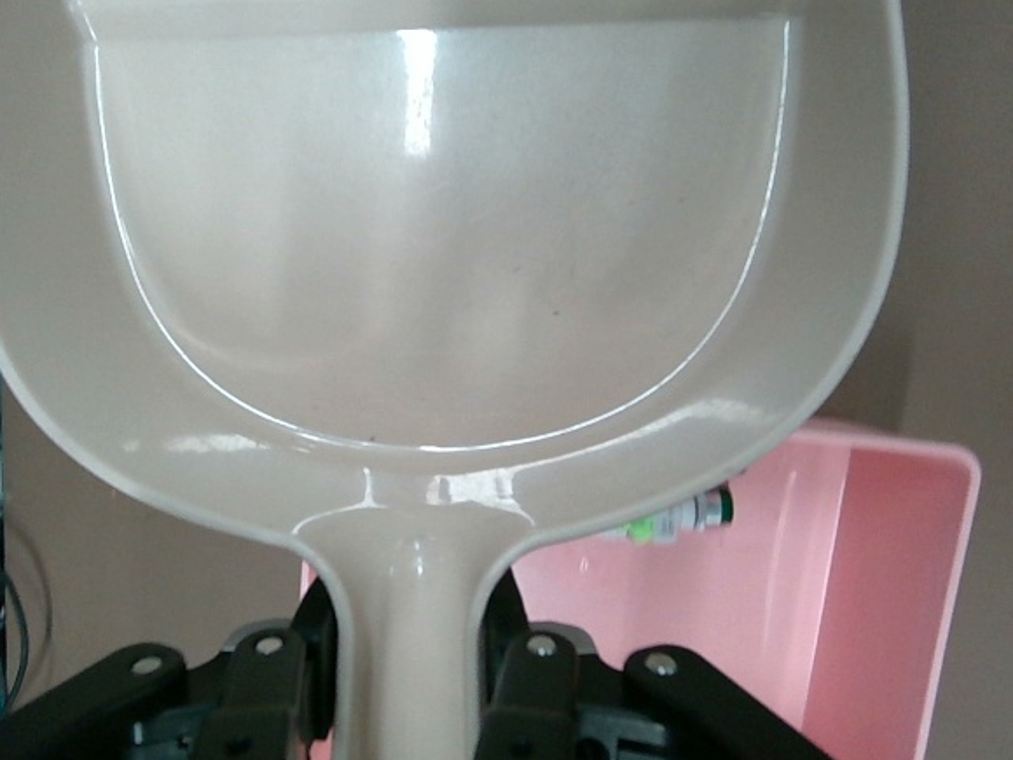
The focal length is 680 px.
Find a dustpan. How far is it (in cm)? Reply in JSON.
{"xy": [413, 262], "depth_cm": 20.4}
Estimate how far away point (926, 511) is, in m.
0.342
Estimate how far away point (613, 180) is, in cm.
20.0
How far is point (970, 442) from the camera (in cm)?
40.8
